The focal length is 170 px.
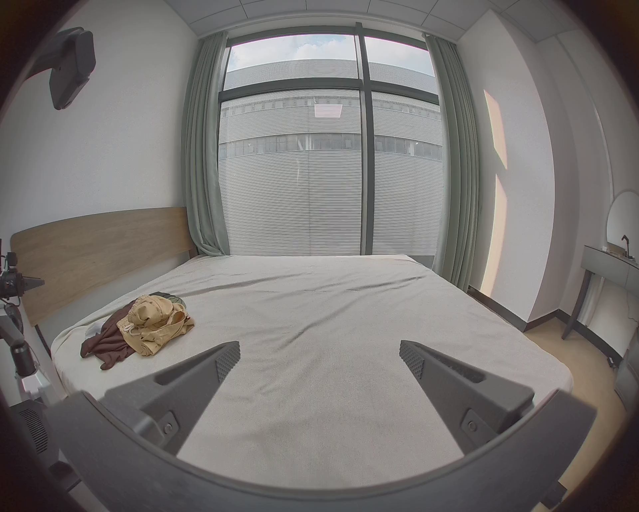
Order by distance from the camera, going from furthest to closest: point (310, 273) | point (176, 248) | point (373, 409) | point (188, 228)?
point (188, 228) > point (176, 248) > point (310, 273) > point (373, 409)

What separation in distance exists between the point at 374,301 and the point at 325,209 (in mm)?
1048

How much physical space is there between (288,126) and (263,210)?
823 mm

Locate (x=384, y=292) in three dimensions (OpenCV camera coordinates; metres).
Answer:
(0.315, 0.174, 0.794)

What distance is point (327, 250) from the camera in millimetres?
1630

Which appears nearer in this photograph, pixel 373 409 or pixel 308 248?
pixel 373 409

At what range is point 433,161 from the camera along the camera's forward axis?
1.311 metres

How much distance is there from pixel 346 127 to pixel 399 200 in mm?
833

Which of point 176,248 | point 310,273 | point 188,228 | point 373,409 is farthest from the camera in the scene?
point 188,228

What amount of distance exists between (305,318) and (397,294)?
45.9cm

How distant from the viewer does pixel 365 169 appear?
1353 millimetres

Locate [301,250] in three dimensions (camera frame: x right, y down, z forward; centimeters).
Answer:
(-16.9, -6.2, 162.5)

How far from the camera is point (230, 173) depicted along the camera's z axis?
143.9cm

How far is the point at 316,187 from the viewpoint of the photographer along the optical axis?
1.496 meters

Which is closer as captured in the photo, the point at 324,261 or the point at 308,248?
the point at 324,261

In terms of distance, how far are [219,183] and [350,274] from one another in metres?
1.492

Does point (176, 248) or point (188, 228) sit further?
point (188, 228)

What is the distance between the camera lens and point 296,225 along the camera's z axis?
1574 mm

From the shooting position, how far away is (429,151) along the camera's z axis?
129.3cm

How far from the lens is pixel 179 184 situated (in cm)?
121.8

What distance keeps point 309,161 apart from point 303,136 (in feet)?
0.801

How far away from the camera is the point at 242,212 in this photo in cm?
153.0

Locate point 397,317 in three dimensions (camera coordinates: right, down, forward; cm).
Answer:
(29.4, 22.7, 59.5)
